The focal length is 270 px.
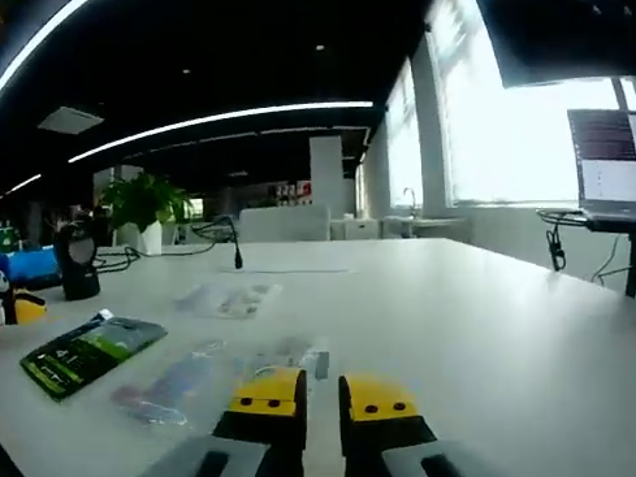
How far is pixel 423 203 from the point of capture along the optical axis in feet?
8.503

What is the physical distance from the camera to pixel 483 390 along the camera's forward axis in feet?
0.503

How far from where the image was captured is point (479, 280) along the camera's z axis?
406mm

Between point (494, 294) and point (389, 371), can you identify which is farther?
point (494, 294)

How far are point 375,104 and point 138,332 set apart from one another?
15.018ft

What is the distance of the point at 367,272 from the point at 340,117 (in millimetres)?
4584

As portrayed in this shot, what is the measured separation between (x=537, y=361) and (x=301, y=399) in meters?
0.221

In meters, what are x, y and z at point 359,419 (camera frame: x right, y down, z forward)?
(0.012, 0.056, 0.071)

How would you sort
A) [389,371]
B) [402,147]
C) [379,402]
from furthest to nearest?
[402,147], [389,371], [379,402]

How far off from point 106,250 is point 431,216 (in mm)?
2462

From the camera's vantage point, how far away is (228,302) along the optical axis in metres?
0.375

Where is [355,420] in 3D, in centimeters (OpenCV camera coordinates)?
(1.1, 5.6, 7.1)

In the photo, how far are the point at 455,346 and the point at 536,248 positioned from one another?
1.109 m

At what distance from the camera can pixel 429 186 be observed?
2403mm

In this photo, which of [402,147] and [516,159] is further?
[402,147]

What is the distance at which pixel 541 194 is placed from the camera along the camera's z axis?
0.945 m

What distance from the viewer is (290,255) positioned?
799 mm

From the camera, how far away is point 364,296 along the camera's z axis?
0.382m

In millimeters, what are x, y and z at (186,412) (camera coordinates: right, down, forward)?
(-90, 115, 142)

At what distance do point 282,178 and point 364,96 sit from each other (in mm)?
2293

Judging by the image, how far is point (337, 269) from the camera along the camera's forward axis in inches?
22.86

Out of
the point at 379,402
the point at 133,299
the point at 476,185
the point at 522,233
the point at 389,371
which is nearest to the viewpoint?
the point at 379,402

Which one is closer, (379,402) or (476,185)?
(379,402)
